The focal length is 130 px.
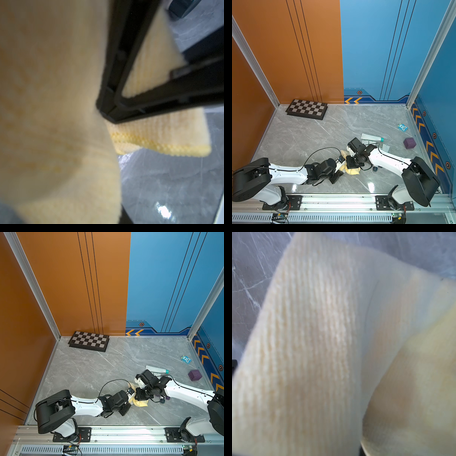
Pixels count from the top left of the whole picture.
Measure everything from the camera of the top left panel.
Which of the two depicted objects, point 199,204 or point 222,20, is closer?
point 199,204

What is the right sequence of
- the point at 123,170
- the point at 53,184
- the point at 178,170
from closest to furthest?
the point at 53,184 → the point at 123,170 → the point at 178,170

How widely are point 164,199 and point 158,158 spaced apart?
31 millimetres

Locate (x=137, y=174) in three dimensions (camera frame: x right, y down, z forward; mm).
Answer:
(21, 50, 118)

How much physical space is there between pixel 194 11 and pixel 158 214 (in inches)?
9.00

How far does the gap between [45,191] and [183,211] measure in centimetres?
12.9

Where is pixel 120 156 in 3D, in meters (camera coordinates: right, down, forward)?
(0.006, 0.037, 0.115)

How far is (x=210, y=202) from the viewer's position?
13.9 cm

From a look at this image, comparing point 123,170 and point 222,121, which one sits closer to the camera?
point 123,170

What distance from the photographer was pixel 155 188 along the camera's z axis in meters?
0.121

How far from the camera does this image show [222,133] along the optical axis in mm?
163

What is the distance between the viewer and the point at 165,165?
0.130m

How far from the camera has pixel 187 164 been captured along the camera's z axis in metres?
0.138

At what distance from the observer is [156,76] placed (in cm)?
5.2

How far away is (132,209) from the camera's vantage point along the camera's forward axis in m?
0.110

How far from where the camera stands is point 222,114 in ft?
0.555

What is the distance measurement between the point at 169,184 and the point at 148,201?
0.024m

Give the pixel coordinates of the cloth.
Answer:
(22, 97)
